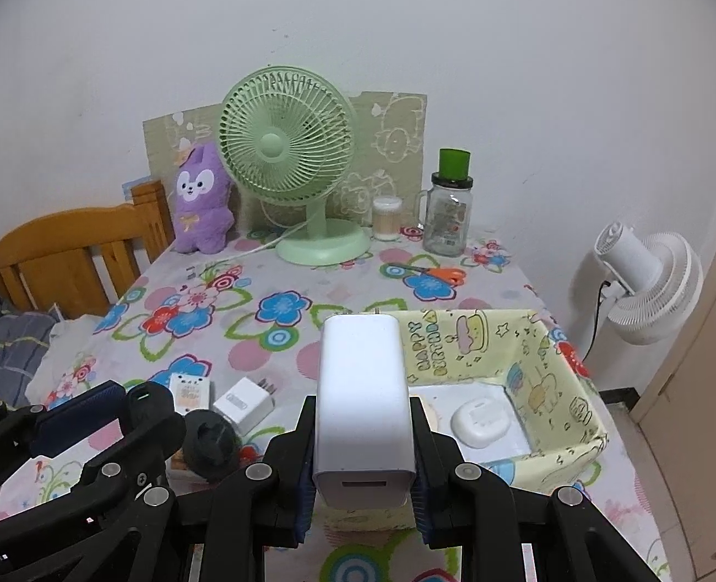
- How far does the camera sit from the spot at pixel x=537, y=309?
- Around 45.7 centimeters.
- Of the white charger near x=363, y=402 and the spot at pixel x=610, y=473, which lies nearer to the camera?
- The white charger near x=363, y=402.
- Is the spot at pixel x=374, y=199 out past 30 centimeters from the camera?
- Yes.
- Can you estimate how far the spot at pixel x=537, y=309 is from the white charger near x=363, y=402?
- Around 45.3 centimeters.
